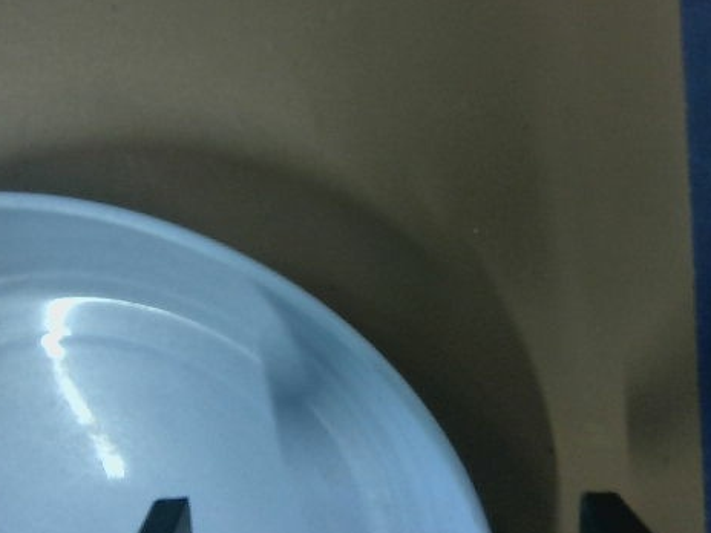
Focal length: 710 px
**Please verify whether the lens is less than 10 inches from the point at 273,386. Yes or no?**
Yes.

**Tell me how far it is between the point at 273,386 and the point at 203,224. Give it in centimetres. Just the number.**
4.0

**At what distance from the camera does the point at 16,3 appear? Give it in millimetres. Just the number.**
144

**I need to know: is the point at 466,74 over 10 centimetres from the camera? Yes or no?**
Yes.

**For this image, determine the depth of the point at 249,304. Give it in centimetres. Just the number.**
15.1

